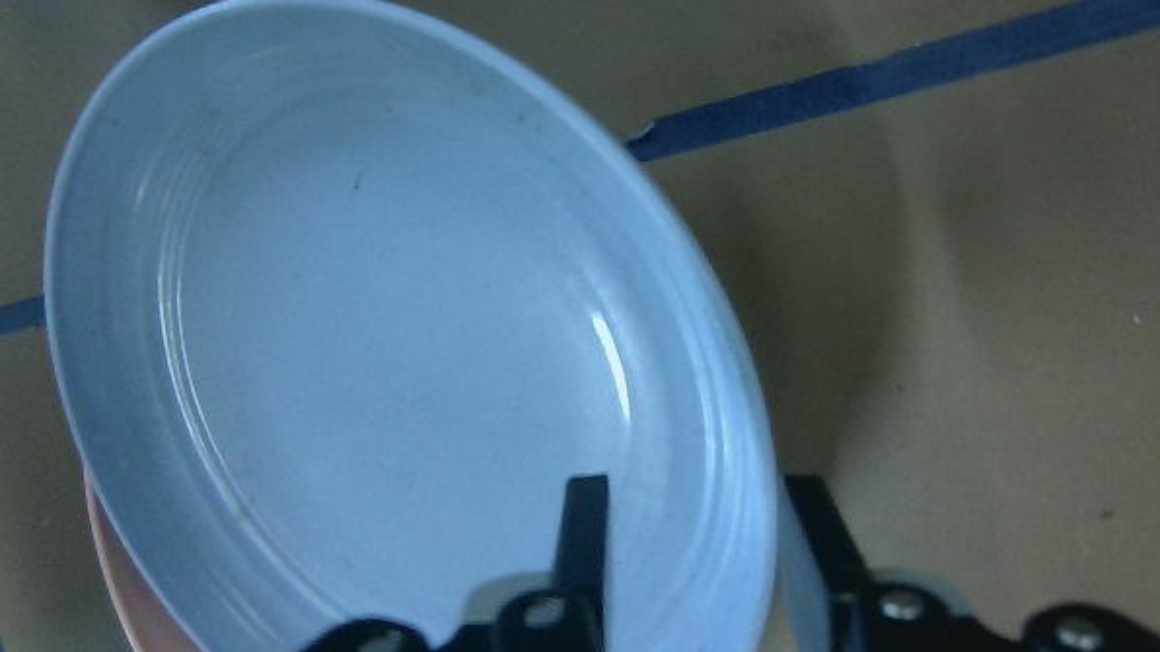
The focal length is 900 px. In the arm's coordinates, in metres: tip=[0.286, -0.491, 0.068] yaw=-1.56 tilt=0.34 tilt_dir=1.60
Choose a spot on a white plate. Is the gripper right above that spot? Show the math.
White plate: at (370, 294)
Spot straight below the gripper: (742, 459)
Error right in the image ≈ -0.098 m
Error up in the image ≈ 0.031 m
Image right, in the arm's axes = (cos(yaw), sin(yaw)) = (cos(-1.56), sin(-1.56)) = (0.011, -1.000)
Image up, in the arm's axes = (-sin(yaw), cos(yaw)) = (1.000, 0.011)
Move = error right × image right + error up × image up = -0.098 × (0.011, -1.000) + 0.031 × (1.000, 0.011) = (0.030, 0.098) m
Target = tip + move = (0.286, -0.491) + (0.030, 0.098) = (0.316, -0.393) m
Length of the move = √(0.030² + 0.098²) = 0.102 m
Lined up (within 0.02 m)? 0.102 ≥ 0.02, so no
